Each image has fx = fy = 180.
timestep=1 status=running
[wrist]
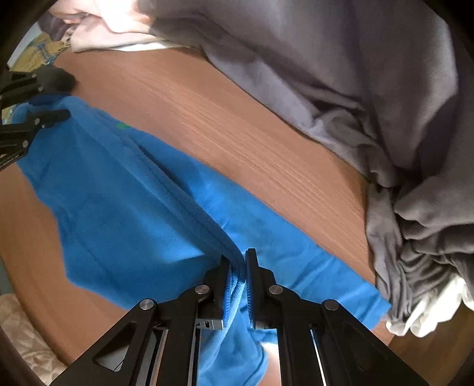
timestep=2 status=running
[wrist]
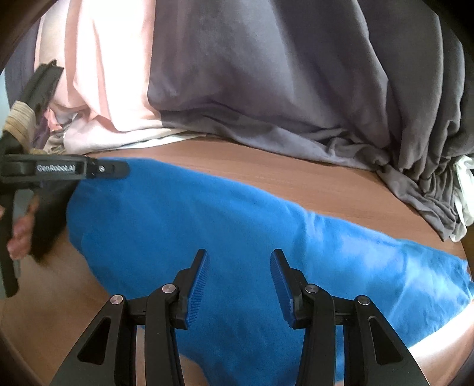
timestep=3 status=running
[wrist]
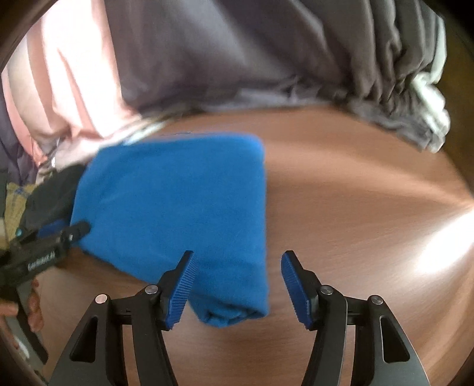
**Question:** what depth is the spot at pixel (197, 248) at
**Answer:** Roughly 14 centimetres.

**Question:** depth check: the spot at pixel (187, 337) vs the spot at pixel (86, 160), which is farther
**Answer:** The spot at pixel (86, 160), it's more distant.

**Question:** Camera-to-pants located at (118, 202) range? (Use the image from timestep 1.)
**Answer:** It's 15 centimetres away.

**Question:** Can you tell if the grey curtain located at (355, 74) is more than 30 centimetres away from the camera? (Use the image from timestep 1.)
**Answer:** No.

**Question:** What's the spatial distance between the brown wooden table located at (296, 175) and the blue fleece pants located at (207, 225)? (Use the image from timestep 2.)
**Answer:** The distance is about 18 centimetres.

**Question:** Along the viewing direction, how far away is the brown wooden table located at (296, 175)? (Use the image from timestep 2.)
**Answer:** Roughly 29 centimetres.

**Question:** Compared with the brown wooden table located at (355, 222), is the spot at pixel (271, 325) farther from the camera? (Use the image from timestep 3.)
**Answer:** No.

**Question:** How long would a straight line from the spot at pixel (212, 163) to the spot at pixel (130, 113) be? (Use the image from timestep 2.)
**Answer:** I get 24 centimetres.

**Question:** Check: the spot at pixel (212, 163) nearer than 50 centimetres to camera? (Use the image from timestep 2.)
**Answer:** Yes.

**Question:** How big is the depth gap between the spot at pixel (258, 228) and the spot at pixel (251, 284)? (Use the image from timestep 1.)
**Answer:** Around 11 centimetres, I think.

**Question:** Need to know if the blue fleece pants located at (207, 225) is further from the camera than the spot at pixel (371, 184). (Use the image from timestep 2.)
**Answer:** No.

